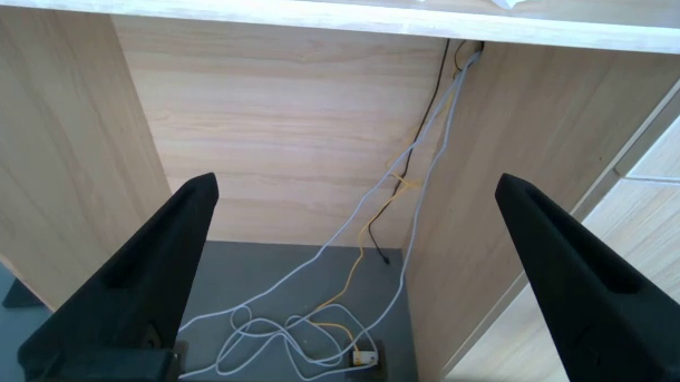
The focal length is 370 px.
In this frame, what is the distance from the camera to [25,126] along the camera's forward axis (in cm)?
56.8

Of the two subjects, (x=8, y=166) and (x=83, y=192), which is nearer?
(x=8, y=166)

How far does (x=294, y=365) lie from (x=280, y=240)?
0.418m

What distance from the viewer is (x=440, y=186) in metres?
0.958

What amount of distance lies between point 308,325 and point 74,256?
65.5 cm

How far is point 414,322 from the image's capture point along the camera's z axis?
1122 mm

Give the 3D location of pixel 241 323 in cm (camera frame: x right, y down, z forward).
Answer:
(-29.7, 40.1, 111.1)

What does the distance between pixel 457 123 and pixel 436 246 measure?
0.317m

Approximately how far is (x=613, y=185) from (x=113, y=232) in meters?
0.904

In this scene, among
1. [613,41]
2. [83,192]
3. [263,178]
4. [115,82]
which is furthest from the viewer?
[263,178]

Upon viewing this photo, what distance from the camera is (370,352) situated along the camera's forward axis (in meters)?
1.078

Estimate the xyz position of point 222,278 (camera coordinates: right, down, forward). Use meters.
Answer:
(-0.382, 0.287, 1.200)

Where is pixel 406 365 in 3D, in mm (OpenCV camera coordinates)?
(192, 508, 1073)

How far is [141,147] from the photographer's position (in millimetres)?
913

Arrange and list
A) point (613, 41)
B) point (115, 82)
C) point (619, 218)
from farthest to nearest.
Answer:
point (115, 82) → point (619, 218) → point (613, 41)

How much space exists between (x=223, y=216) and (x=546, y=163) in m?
0.968

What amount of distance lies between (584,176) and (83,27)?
85.2 cm

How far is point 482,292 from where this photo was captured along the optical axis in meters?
0.708

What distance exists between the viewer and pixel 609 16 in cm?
26.1

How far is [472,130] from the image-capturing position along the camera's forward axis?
0.789 m

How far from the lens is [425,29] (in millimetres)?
255

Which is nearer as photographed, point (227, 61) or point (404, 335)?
point (227, 61)

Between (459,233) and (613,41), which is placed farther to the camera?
(459,233)
